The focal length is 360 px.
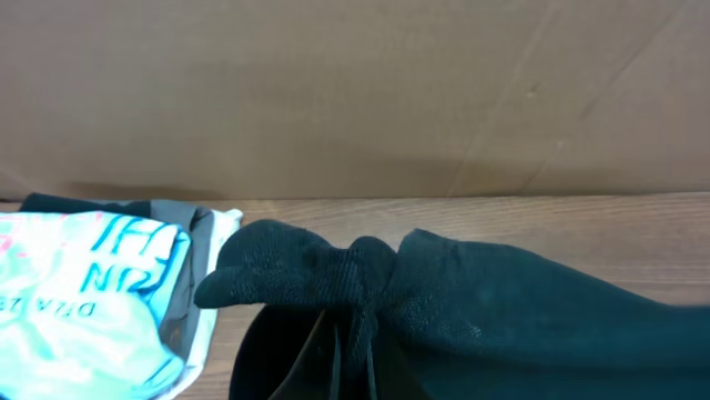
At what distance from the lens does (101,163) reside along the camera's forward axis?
1.666 feet

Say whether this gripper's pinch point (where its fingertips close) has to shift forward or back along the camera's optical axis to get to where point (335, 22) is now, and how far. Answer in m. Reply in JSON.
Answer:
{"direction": "forward", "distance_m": 0.241}

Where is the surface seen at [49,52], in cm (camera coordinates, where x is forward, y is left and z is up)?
(34.8, 30.0, 14.5)

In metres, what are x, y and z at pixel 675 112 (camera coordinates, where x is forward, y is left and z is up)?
(0.482, -0.431, 0.119)

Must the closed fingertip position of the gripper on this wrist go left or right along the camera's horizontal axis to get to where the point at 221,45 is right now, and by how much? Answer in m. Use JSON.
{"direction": "left", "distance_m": 0.131}

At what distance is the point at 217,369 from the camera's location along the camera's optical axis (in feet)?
1.588

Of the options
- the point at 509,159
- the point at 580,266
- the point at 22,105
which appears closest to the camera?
the point at 22,105

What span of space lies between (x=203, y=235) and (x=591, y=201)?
2.182ft

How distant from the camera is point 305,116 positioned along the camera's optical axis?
0.445m

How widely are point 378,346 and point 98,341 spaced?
39.8cm

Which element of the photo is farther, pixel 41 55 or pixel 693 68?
pixel 693 68

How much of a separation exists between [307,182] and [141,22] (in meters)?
0.309

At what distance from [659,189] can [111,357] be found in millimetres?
886

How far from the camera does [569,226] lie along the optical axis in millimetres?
629

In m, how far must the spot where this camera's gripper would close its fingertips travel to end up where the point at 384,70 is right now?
0.343

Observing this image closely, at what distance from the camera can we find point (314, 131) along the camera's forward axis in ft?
1.547

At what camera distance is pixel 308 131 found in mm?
471

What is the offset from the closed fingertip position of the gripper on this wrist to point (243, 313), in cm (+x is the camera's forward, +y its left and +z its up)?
(42.8, 16.4, -13.0)

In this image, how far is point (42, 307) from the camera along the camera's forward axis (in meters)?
0.361

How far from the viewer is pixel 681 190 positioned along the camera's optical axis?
0.675 meters

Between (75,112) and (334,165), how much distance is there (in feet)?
1.066

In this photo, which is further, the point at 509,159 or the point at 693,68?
the point at 509,159

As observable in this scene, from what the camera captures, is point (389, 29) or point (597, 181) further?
point (597, 181)

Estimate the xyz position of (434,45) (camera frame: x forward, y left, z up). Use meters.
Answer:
(0.364, -0.079, 0.158)

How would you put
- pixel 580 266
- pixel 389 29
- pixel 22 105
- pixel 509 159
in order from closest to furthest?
pixel 389 29, pixel 22 105, pixel 509 159, pixel 580 266

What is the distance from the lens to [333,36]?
349 mm

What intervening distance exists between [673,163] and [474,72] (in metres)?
0.451
